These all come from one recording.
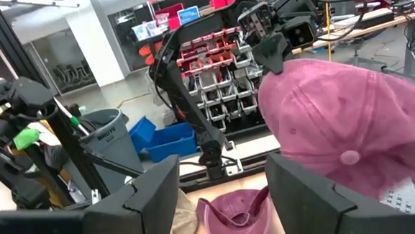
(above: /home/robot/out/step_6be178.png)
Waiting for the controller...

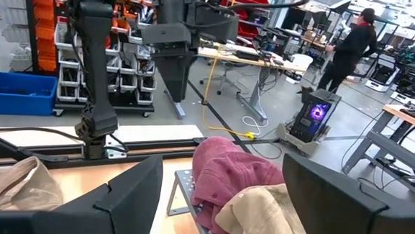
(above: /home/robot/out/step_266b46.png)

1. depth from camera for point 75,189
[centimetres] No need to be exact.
54
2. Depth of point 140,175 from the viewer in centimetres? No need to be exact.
8
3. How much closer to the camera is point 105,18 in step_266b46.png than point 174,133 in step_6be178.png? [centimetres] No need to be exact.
216
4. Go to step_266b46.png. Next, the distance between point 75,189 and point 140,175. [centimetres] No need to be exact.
57
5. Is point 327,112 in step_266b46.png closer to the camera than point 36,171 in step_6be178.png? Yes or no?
No.
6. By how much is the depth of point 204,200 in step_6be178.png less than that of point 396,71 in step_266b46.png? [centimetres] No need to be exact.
407
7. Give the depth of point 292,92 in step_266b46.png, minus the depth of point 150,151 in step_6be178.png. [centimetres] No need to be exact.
212
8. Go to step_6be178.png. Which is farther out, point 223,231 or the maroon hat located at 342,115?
point 223,231
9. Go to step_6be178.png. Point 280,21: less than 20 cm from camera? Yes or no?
No.
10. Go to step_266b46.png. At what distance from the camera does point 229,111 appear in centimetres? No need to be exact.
314
